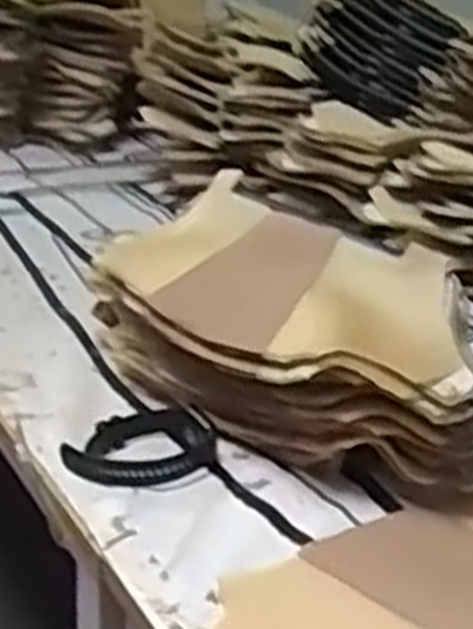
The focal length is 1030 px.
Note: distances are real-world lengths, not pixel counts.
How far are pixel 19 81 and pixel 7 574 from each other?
2.597 feet

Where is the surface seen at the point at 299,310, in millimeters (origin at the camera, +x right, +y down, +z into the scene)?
(45, -3, 719)

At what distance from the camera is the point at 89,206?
1.418 meters

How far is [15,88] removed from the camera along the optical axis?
1.604 meters

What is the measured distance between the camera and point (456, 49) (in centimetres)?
113.4

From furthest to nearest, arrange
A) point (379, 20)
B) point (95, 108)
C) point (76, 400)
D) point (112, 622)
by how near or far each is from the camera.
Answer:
point (95, 108) > point (379, 20) > point (76, 400) > point (112, 622)

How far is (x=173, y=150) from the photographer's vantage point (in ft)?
4.755

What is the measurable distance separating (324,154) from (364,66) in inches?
5.70

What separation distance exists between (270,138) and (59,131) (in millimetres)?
401

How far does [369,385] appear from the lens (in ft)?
2.152

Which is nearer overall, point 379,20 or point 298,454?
point 298,454

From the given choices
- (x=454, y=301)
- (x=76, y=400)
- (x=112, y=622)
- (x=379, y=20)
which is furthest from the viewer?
(x=379, y=20)

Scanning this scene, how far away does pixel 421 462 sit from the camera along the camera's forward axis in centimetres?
67.5

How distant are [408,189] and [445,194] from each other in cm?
3.9

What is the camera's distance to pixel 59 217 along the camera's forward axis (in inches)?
53.39

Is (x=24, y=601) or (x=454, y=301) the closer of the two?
(x=454, y=301)

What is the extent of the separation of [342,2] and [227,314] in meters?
0.629

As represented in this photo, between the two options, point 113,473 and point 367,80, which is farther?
point 367,80

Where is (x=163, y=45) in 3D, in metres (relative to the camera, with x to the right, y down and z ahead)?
(-0.105, -0.394, 1.526)

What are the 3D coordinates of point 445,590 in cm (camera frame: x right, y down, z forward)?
(12.3, 16.3, 59.5)

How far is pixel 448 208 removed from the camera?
3.479 feet

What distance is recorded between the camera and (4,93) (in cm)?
157.8

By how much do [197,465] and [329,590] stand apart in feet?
0.521
